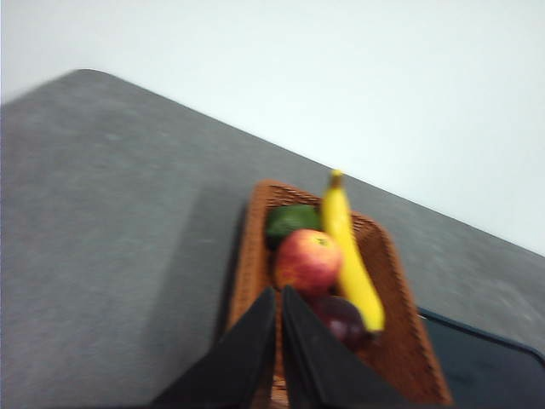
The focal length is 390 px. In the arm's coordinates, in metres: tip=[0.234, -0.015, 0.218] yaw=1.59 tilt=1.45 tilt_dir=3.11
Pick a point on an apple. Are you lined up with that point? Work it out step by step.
Apple: pixel (308, 260)
Spot straight below the gripper: below the image
Gap right in the image ≈ 0.080 m
Gap up in the image ≈ 0.217 m
Image right, in the arm's axes = (cos(yaw), sin(yaw)) = (cos(1.59), sin(1.59)) = (-0.019, 1.000)
Image up, in the arm's axes = (-sin(yaw), cos(yaw)) = (-1.000, -0.019)
Move = gap right * image right + gap up * image up = 0.080 * (-0.019, 1.000) + 0.217 * (-1.000, -0.019) = (-0.219, 0.076) m
New position = tip + move = (0.234, -0.015) + (-0.219, 0.076) = (0.015, 0.061) m
Distance to move = sqrt((-0.219)^2 + 0.076^2) = 0.232 m
Lined up (within 0.02 m)? 0.232 >= 0.02, so no
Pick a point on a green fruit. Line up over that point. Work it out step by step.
Green fruit: pixel (292, 221)
Spot straight below the gripper: below the image
Gap right in the image ≈ 0.067 m
Gap up in the image ≈ 0.289 m
Image right, in the arm's axes = (cos(yaw), sin(yaw)) = (cos(1.59), sin(1.59)) = (-0.019, 1.000)
Image up, in the arm's axes = (-sin(yaw), cos(yaw)) = (-1.000, -0.019)
Move = gap right * image right + gap up * image up = 0.067 * (-0.019, 1.000) + 0.289 * (-1.000, -0.019) = (-0.290, 0.062) m
New position = tip + move = (0.234, -0.015) + (-0.290, 0.062) = (-0.056, 0.047) m
Distance to move = sqrt((-0.290)^2 + 0.062^2) = 0.297 m
Lined up before the move (within 0.02 m)? 0.297 >= 0.02, so no
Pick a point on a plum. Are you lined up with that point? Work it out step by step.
Plum: pixel (341, 319)
Spot straight below the gripper: below the image
Gap right in the image ≈ 0.109 m
Gap up in the image ≈ 0.153 m
Image right, in the arm's axes = (cos(yaw), sin(yaw)) = (cos(1.59), sin(1.59)) = (-0.019, 1.000)
Image up, in the arm's axes = (-sin(yaw), cos(yaw)) = (-1.000, -0.019)
Move = gap right * image right + gap up * image up = 0.109 * (-0.019, 1.000) + 0.153 * (-1.000, -0.019) = (-0.155, 0.106) m
New position = tip + move = (0.234, -0.015) + (-0.155, 0.106) = (0.079, 0.091) m
Distance to move = sqrt((-0.155)^2 + 0.106^2) = 0.188 m
Lined up (within 0.02 m)? 0.188 >= 0.02, so no
